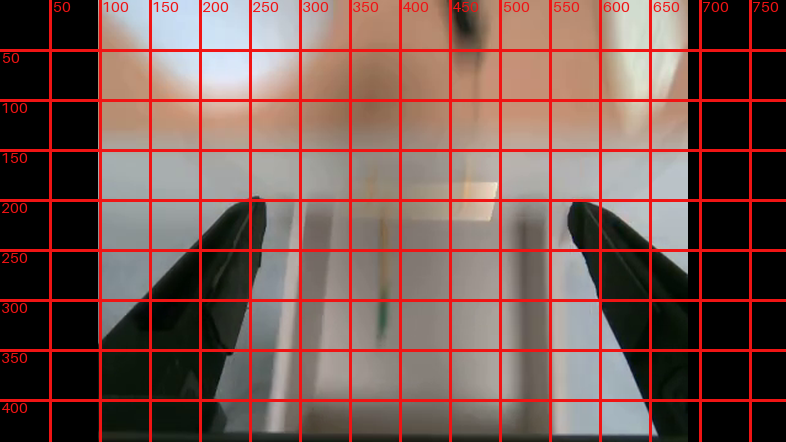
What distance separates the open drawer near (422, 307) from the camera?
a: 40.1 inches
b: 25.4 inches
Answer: b
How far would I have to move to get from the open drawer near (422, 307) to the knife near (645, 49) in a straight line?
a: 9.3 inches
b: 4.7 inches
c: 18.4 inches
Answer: c
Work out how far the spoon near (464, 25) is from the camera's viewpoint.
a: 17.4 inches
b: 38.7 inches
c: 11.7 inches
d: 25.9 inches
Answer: c
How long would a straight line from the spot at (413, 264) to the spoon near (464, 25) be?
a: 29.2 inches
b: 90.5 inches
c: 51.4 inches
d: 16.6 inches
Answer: d
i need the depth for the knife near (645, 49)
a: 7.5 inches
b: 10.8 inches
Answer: b
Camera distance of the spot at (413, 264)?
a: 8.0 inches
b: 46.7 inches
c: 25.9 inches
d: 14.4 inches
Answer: c
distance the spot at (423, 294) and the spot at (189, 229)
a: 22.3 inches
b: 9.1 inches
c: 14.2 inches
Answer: c
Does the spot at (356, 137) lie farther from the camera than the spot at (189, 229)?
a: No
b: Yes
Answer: a
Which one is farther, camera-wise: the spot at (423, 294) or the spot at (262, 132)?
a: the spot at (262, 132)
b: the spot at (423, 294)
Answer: b
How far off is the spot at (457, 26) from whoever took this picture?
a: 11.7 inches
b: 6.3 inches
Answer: a
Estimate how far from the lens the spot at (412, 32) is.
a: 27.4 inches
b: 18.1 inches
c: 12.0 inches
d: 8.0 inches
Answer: c
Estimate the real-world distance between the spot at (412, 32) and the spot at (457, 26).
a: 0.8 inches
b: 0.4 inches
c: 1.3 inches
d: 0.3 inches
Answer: c
